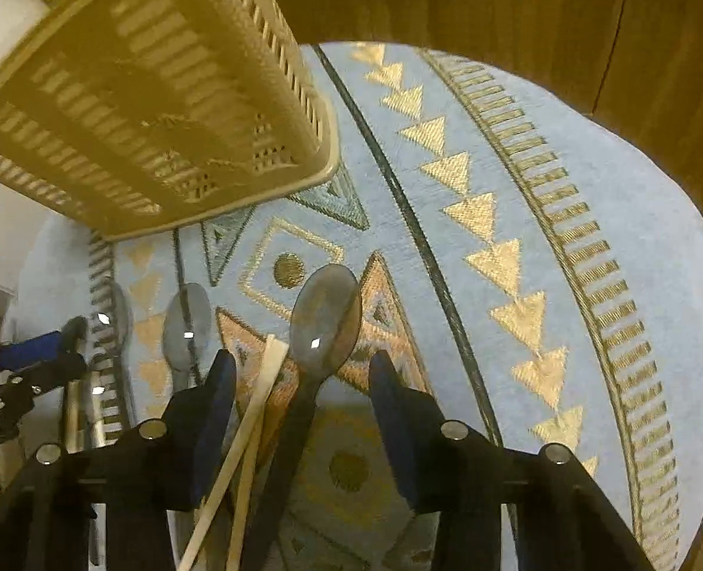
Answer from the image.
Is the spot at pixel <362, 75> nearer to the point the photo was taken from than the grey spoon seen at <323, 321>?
no

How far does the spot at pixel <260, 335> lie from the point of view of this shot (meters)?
0.174 meters

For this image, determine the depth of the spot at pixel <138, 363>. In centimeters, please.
18.8 centimeters

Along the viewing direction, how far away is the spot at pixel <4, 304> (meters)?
0.442 meters

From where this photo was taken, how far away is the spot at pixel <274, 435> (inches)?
6.3 inches

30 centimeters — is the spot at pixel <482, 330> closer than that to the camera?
yes

